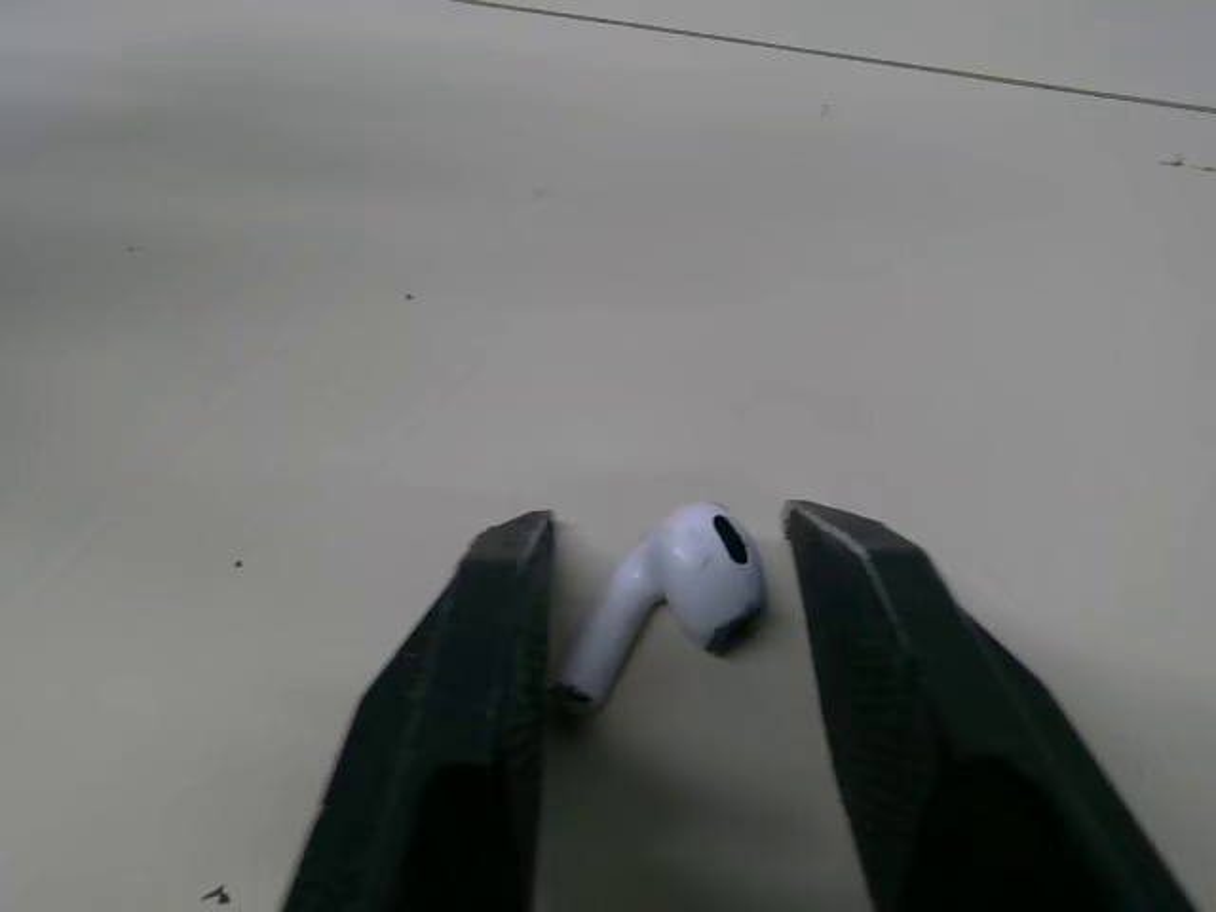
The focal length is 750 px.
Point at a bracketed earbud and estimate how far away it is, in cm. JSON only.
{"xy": [690, 580], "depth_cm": 9.1}
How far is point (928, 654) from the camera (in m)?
0.063
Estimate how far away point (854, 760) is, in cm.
7.3
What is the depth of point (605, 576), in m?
0.097
